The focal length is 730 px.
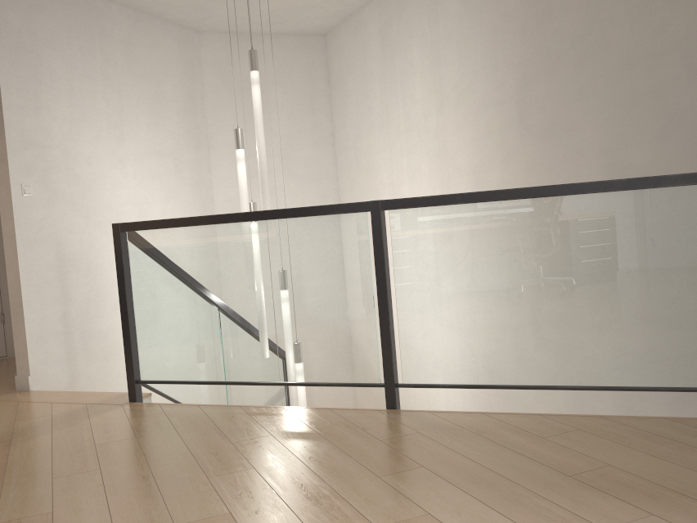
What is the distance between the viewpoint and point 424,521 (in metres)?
2.21

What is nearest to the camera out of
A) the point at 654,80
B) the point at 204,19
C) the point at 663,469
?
the point at 663,469

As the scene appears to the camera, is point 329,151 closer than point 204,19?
No

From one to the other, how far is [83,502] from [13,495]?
332 mm

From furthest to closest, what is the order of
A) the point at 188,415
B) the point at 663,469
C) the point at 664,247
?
the point at 188,415 → the point at 664,247 → the point at 663,469

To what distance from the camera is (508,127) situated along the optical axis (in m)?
4.40

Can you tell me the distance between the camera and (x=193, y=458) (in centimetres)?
300

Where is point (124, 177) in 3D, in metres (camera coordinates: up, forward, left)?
(0.64, 5.53, 1.70)

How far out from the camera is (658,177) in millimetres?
2938

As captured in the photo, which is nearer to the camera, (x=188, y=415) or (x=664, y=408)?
(x=664, y=408)

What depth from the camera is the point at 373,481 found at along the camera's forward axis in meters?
2.57

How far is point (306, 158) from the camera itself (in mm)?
6953

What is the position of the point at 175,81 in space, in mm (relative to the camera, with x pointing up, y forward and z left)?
(1534, 6179, 1474)

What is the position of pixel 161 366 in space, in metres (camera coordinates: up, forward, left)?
(-0.57, 4.02, 1.03)

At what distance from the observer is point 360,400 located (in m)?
7.10

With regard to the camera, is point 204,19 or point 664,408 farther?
point 204,19

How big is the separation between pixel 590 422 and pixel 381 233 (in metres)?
1.24

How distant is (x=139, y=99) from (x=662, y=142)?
4.00 metres

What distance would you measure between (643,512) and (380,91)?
4449 millimetres

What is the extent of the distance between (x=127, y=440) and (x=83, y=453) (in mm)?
199

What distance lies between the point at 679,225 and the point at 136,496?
92.8 inches

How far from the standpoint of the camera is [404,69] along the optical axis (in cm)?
556

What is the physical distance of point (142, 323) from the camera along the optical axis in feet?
13.2
